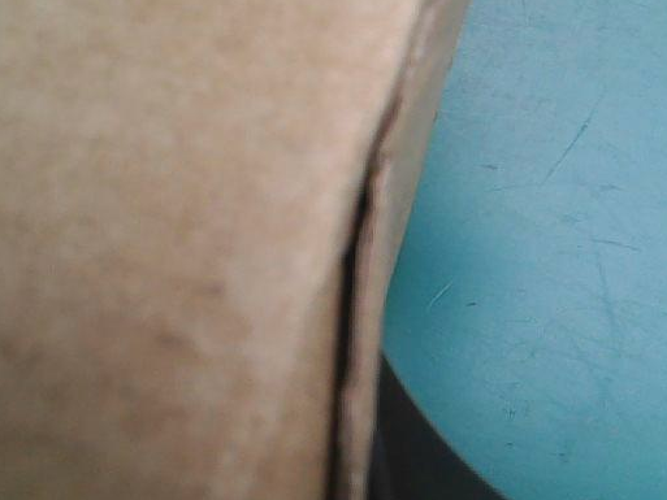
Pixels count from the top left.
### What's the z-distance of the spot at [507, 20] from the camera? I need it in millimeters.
Approximately 248 millimeters

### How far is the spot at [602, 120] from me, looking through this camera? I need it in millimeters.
Approximately 248 millimeters

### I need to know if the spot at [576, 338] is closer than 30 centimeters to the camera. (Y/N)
Y

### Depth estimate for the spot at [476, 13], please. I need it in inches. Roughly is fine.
Approximately 10 inches

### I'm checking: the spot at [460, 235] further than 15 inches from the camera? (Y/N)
N

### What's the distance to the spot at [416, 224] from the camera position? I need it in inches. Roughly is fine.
Approximately 10 inches

